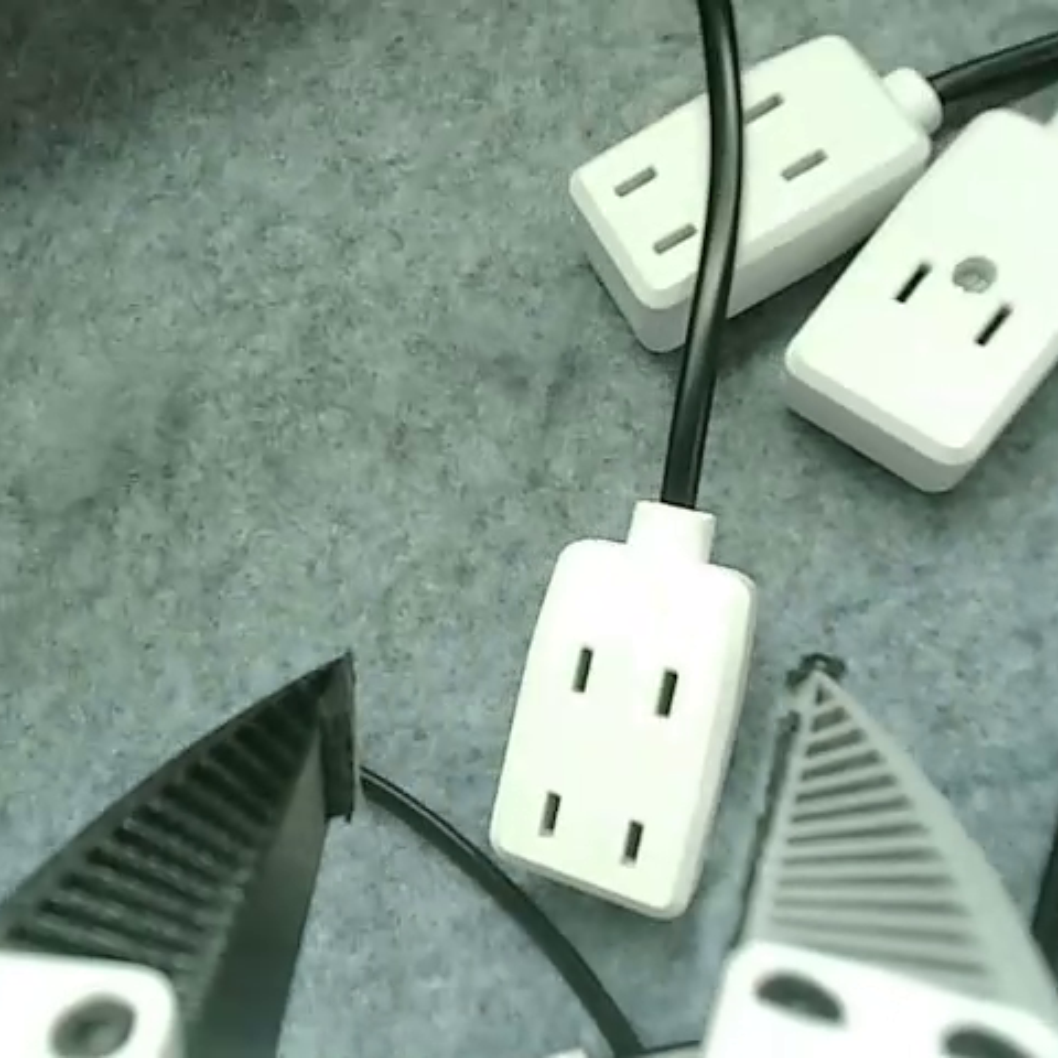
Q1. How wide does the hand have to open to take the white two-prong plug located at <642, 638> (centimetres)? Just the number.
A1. 3.0

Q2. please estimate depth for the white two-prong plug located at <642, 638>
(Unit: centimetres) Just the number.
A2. 14.2

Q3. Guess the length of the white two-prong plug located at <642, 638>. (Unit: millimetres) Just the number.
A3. 55

